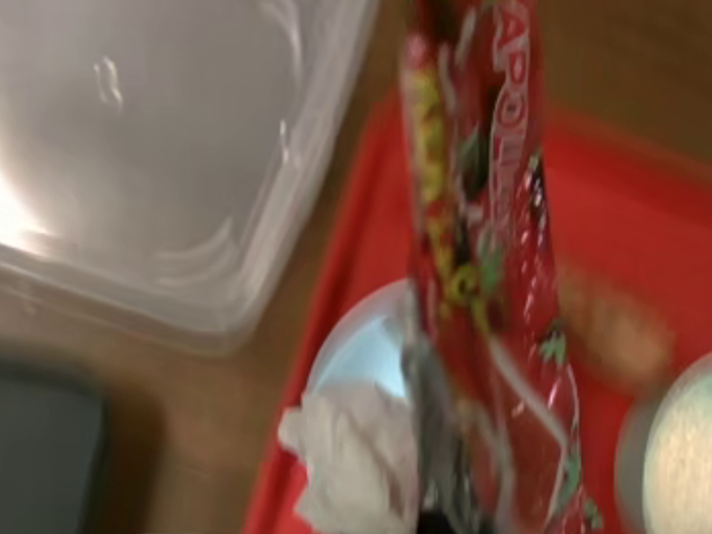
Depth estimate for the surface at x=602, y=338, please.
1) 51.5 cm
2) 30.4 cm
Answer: 2)
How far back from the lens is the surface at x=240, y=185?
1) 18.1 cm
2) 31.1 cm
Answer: 2)
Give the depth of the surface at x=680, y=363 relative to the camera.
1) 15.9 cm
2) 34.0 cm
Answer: 2)
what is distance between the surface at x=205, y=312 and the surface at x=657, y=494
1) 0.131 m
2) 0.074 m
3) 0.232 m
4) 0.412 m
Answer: 3)
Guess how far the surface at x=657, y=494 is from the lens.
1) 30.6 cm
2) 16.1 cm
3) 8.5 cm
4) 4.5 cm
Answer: 1)
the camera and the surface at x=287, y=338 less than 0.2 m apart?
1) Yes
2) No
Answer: 2)
